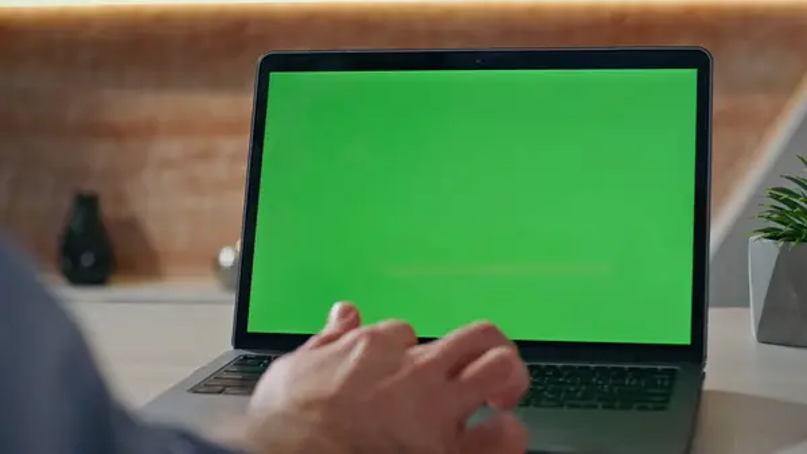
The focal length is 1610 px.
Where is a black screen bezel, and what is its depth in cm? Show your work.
Pixel: (503, 63)
Edges: (253, 144), (709, 189)
Size in the image = sqrt((709 - 253)**2 + (189 - 144)**2) = 458 px
Physical size ~ 30.2 cm
Distance from the camera = focal length * physical size / size in the image = 1610 * 30.2 / 458 = 106.2 cm
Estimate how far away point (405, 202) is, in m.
1.068
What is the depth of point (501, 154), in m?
1.064
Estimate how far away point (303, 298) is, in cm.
106.3
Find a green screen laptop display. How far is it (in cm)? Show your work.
Pixel: (478, 202)
Edges: (260, 198), (692, 202)
Size in the image = sqrt((692 - 260)**2 + (202 - 198)**2) = 432 px
Physical size ~ 28.4 cm
Distance from the camera = focal length * physical size / size in the image = 1610 * 28.4 / 432 = 105.8 cm
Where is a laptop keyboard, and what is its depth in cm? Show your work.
Pixel: (541, 391)
Edges: (194, 387), (674, 387)
Size in the image = 674 - 194 = 480 px
Physical size ~ 28.5 cm
Distance from the camera = focal length * physical size / size in the image = 1610 * 28.5 / 480 = 95.6 cm
